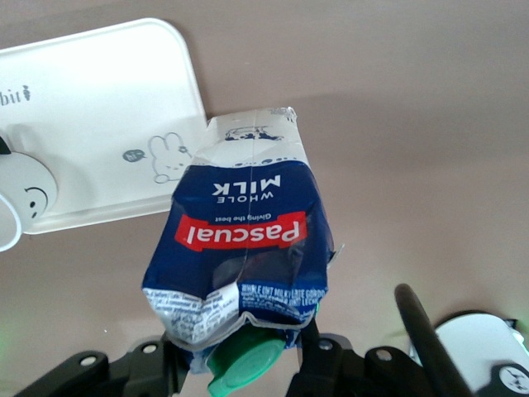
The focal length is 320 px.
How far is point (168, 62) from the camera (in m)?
0.345
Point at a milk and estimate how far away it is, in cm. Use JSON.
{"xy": [245, 223], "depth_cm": 12.6}
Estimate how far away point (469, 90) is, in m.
0.374
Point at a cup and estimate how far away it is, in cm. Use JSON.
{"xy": [21, 198], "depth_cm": 34.6}
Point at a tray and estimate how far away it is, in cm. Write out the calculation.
Pixel: (99, 99)
Edge pixels: (10, 146), (201, 104)
Apparent size = √((201 - 10)² + (146 - 104)²) = 196 px
Physical size ≈ 24.0 cm
Distance = focal length × physical size / apparent size = 320 × 24.0 / 196 = 39.2 cm
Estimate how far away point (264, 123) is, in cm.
22.7
